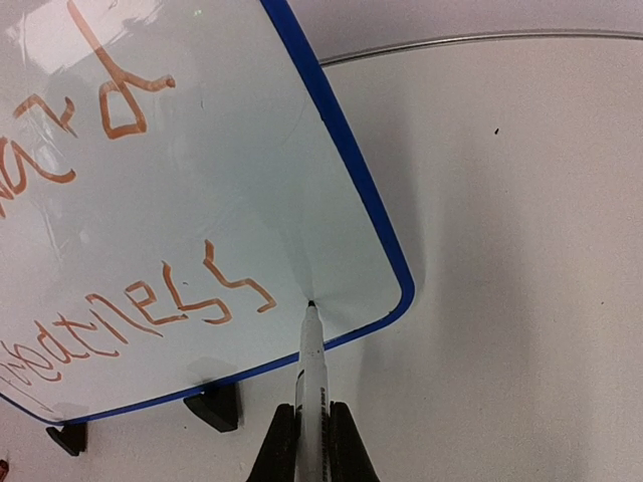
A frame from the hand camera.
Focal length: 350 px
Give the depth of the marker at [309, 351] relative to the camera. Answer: 11 cm.
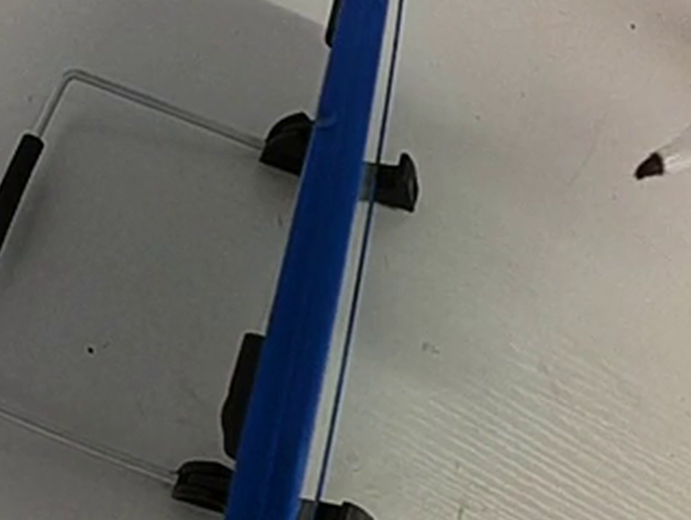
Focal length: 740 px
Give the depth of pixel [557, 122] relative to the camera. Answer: 42 cm.
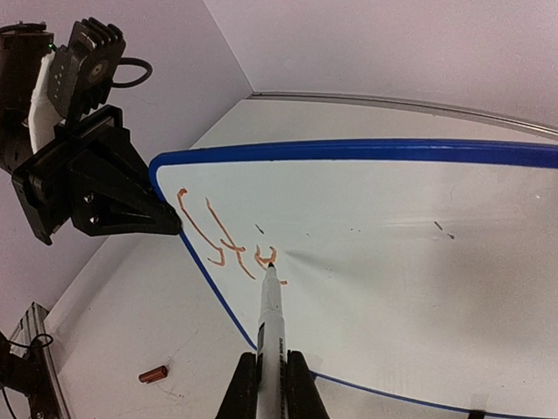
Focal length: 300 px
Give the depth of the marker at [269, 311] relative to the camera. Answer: 11 cm.
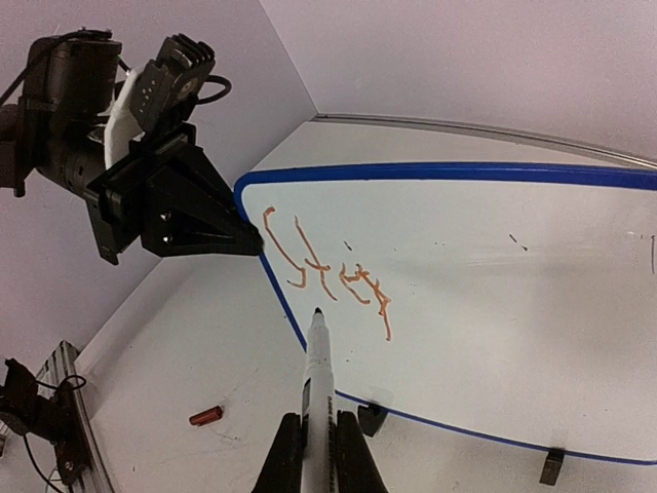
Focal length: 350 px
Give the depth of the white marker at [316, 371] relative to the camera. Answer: 11 cm.
